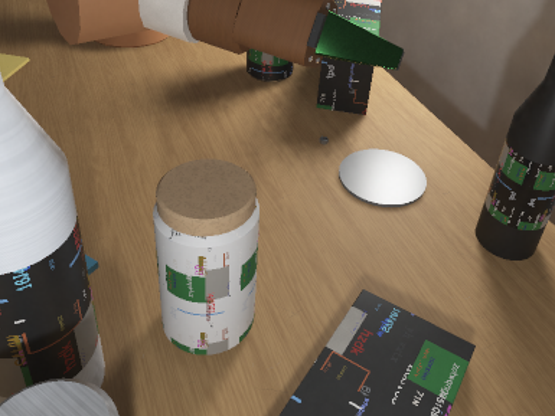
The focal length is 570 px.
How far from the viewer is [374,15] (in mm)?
719

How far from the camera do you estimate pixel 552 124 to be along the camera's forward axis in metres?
0.450

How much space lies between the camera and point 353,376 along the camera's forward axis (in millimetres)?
424

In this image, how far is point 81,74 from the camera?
0.763m

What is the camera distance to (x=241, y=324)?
450 mm

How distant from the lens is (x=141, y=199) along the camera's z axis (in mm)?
587

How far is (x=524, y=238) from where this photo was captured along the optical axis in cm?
52.7

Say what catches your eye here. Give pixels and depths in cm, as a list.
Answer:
- bottle [539, 148]: 46.3 cm
- box [349, 78]: 69.4 cm

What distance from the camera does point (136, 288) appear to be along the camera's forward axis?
1.655ft
